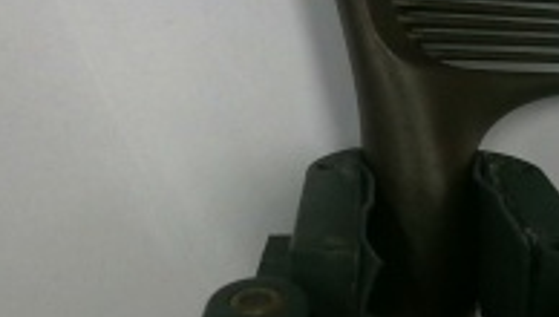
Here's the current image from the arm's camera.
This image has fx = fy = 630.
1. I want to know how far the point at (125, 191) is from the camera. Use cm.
11.3 centimetres.
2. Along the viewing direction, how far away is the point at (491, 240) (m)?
0.080 metres.
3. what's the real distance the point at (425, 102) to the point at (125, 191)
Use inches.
2.2 inches.
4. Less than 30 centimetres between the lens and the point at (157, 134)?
Yes.
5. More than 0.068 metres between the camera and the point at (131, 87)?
Yes.
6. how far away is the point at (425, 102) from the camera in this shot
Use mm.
85 millimetres.
